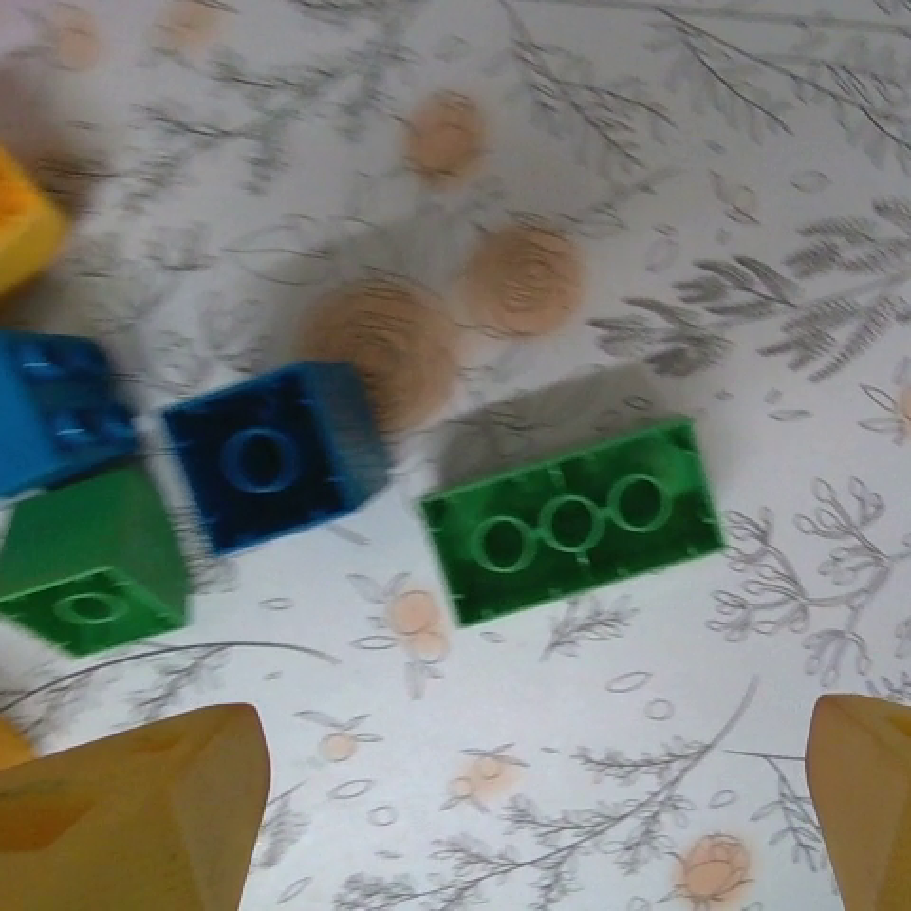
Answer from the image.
Q1. Would the blue lego @ (19, 409) be too far for the gripper if its fingertips can move just 9 centimeters? Answer in JSON.
A1. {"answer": true}

Q2. Imagine sliding the blue lego @ (19, 409) to where the green brick @ (92, 570) is: how far left/right, up/down and forward/back does it go, by the camera's axes? Measure in centimeters. Count right and down and forward as positive. Answer in JSON.
A2. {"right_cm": 1.4, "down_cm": 3.5, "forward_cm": 0.3}

